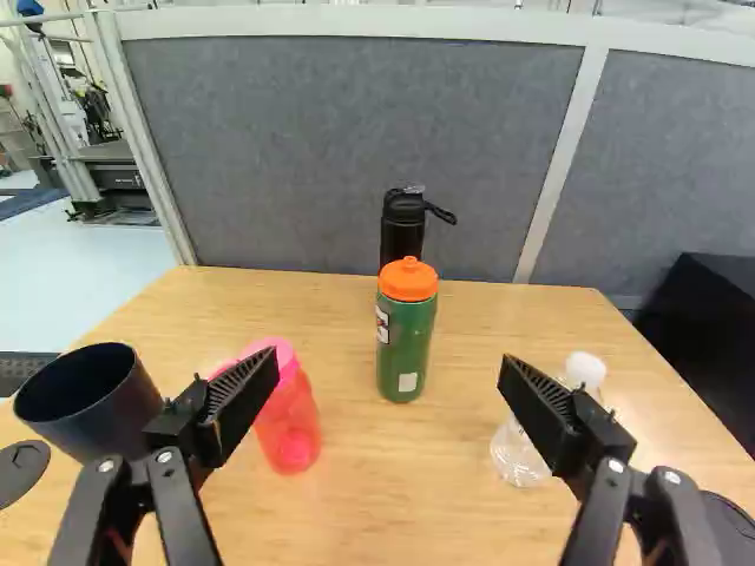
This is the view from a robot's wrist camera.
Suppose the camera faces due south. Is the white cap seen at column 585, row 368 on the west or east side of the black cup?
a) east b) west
b

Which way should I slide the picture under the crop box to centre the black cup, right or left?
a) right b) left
a

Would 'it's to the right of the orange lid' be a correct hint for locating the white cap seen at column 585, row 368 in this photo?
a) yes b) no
a

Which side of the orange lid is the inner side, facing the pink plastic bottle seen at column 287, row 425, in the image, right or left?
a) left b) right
a

